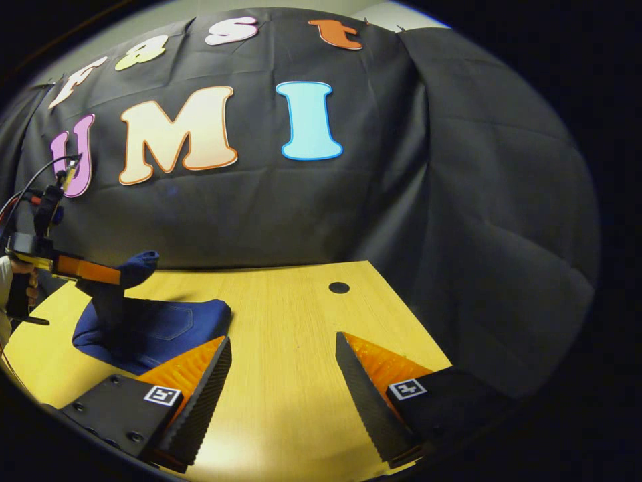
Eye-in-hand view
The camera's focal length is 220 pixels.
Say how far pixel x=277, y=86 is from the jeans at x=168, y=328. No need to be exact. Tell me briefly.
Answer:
approx 759 mm
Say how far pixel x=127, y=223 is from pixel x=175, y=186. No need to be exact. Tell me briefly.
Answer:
approx 236 mm
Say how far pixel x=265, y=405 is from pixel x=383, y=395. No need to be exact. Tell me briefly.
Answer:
approx 261 mm
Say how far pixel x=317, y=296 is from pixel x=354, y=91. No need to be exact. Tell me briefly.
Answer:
approx 693 mm
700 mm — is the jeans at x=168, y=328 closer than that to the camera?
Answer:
Yes.
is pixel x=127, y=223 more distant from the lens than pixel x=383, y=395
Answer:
Yes.
